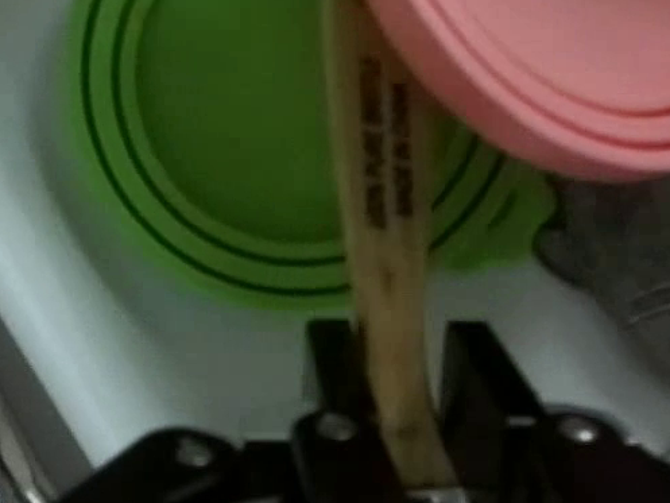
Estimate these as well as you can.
the spot at pixel (51, 149) depth from viewpoint: 18.8 cm
depth at the spot at pixel (318, 24): 19.1 cm
how much farther the spot at pixel (255, 339) is than the spot at pixel (440, 429): 3.5 cm
the spot at pixel (607, 316) camera distance: 21.1 cm
the spot at pixel (16, 300) depth from viewpoint: 15.4 cm
distance the spot at pixel (440, 429) to the spot at pixel (51, 149): 9.1 cm
the spot at pixel (275, 192) depth: 19.2 cm
